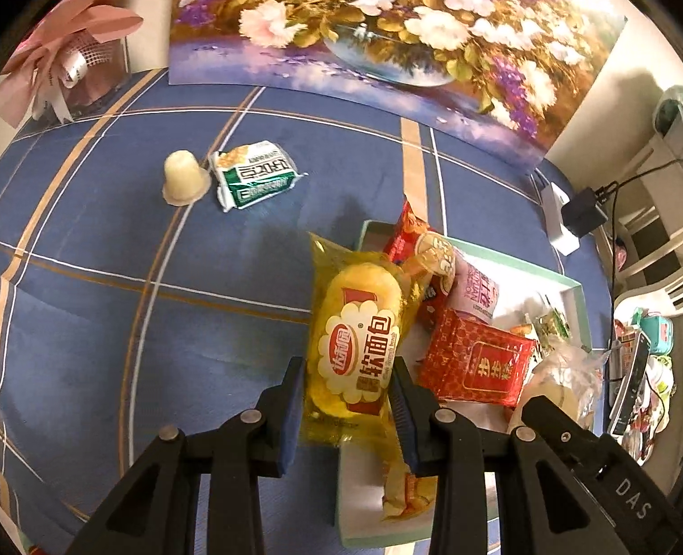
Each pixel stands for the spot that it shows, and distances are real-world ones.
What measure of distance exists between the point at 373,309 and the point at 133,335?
17.7cm

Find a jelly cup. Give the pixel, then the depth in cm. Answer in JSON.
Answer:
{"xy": [183, 179], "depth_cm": 19.4}

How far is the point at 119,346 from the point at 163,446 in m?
0.150

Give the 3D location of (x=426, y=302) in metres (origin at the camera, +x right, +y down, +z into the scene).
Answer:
(0.060, 0.017, 0.189)

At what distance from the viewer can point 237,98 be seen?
0.924 feet

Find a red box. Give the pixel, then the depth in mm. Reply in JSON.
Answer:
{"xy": [478, 367], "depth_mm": 161}

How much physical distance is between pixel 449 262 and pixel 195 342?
0.604 feet

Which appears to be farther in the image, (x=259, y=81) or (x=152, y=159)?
(x=259, y=81)

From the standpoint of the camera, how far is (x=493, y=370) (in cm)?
16.5

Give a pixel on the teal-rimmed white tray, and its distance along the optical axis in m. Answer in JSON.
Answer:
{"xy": [574, 300], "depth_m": 0.253}

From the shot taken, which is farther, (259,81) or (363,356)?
(259,81)

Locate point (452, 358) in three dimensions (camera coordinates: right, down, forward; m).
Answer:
(0.069, 0.050, 0.157)

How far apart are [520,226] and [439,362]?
0.829 ft

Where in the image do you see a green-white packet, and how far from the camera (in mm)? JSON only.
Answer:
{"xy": [254, 175], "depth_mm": 203}

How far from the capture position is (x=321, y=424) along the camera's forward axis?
4.17 inches

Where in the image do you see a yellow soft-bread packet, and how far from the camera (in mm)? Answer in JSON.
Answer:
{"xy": [357, 341], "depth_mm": 105}

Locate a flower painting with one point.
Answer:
(390, 54)

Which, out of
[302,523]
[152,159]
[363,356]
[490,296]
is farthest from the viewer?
[152,159]

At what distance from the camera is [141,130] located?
0.235m

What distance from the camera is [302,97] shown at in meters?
0.303

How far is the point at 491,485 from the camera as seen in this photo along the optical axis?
15.0 cm

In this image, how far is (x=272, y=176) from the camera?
0.206m

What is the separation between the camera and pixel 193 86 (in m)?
0.283
